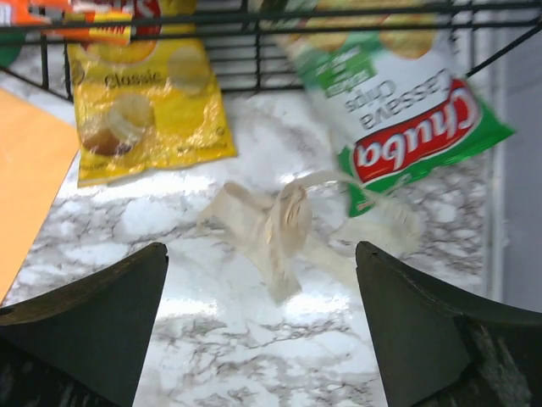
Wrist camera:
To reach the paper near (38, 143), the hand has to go left.
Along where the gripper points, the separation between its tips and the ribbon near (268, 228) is one hundred forty-three millimetres.
